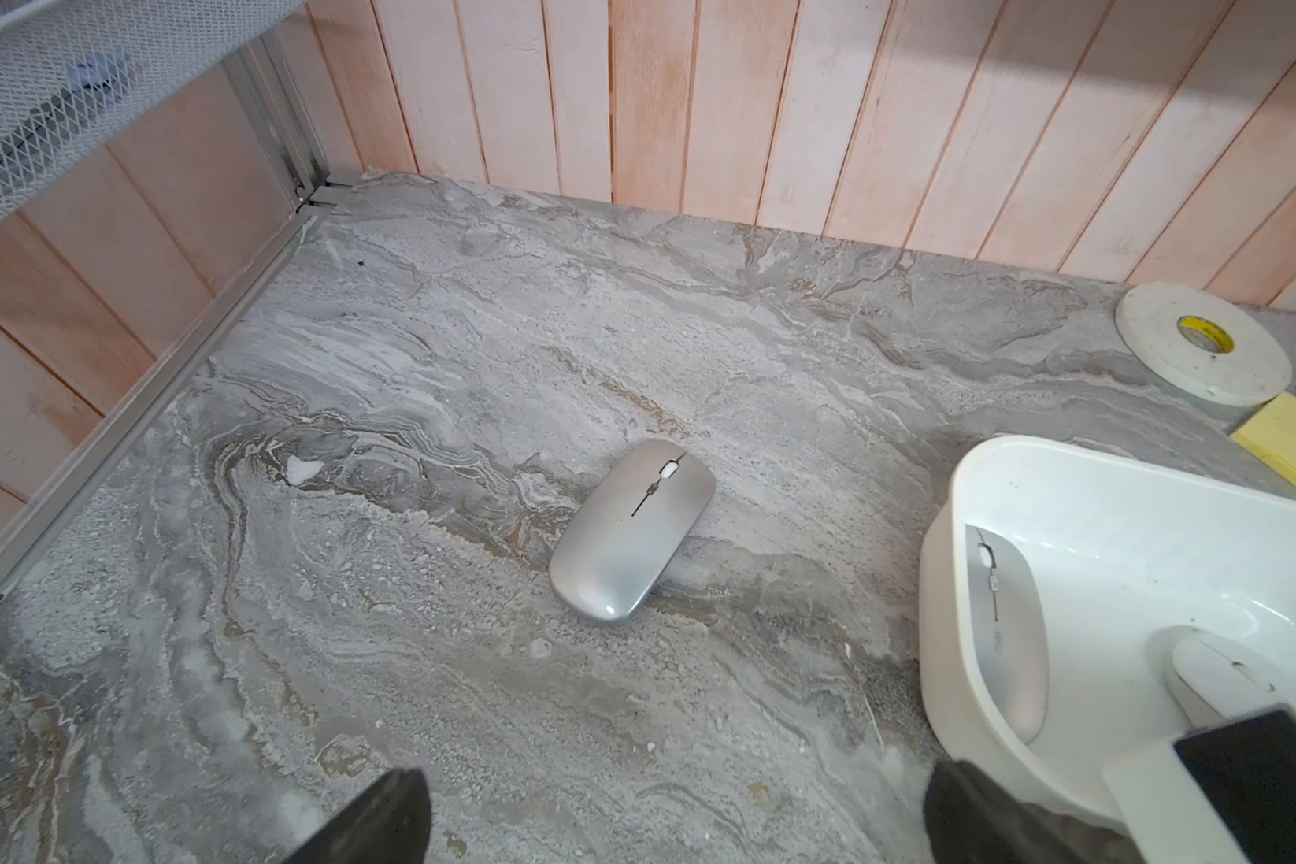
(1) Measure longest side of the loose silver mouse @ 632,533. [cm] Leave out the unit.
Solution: 10.4
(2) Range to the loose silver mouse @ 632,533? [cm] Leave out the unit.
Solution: 27.2
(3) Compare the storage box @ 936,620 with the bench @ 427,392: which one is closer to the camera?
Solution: storage box
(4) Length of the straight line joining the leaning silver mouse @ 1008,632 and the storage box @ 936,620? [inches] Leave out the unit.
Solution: 1.7
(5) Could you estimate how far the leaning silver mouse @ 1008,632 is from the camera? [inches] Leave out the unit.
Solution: 10.0
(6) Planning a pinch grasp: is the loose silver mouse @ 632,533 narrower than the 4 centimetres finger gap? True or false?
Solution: false
